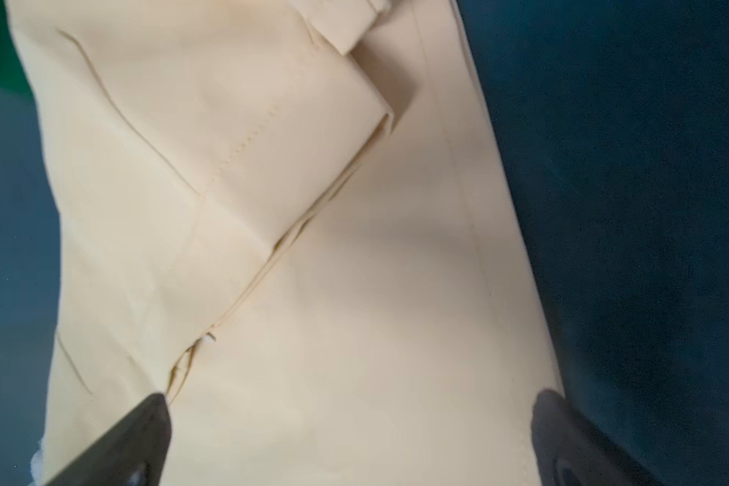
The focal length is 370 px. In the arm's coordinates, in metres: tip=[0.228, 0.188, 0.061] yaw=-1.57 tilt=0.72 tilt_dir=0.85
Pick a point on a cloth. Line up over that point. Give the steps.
Cloth: pixel (296, 272)
Spot straight below the gripper: (413, 351)
Gap right in the picture ≈ -0.047 m
Gap up in the picture ≈ 0.024 m
Picture right, in the arm's axes = (cos(yaw), sin(yaw)) = (cos(-1.57), sin(-1.57)) = (0.001, -1.000)
Picture up, in the arm's axes = (-sin(yaw), cos(yaw)) = (1.000, 0.001)
Move = gap right × picture right + gap up × picture up = -0.047 × (0.001, -1.000) + 0.024 × (1.000, 0.001) = (0.024, 0.047) m
Goal = tip + move = (0.228, 0.188) + (0.024, 0.047) = (0.252, 0.235) m
Length of the move = √(0.024² + 0.047²) = 0.053 m
Lined up before the move (within 0.02 m)? 0.053 ≥ 0.02, so no
